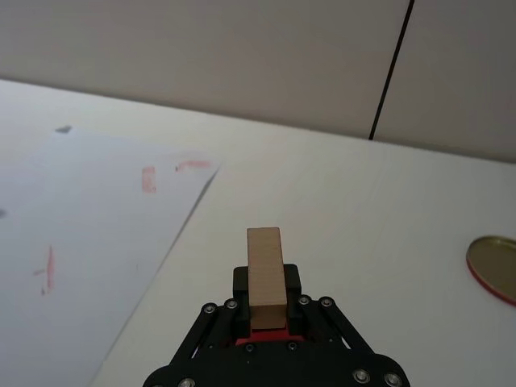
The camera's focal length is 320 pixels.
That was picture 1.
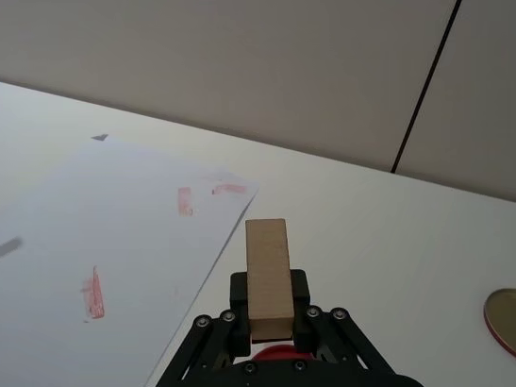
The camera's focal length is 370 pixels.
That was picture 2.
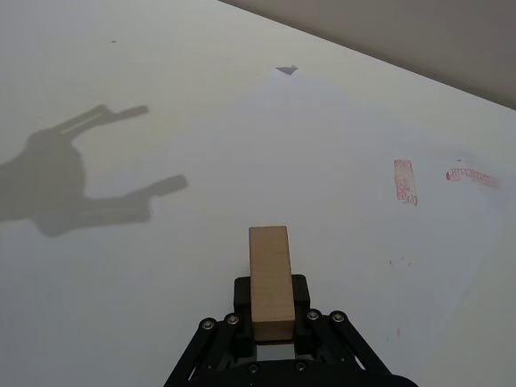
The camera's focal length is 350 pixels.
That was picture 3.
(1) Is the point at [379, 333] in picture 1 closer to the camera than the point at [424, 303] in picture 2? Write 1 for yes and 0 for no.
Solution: 1
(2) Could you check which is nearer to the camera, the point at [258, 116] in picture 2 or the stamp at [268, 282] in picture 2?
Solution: the stamp at [268, 282] in picture 2
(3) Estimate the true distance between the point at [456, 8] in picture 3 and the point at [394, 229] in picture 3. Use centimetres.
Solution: 20.3 cm
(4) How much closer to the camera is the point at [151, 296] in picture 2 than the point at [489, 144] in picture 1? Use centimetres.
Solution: 6.1 cm
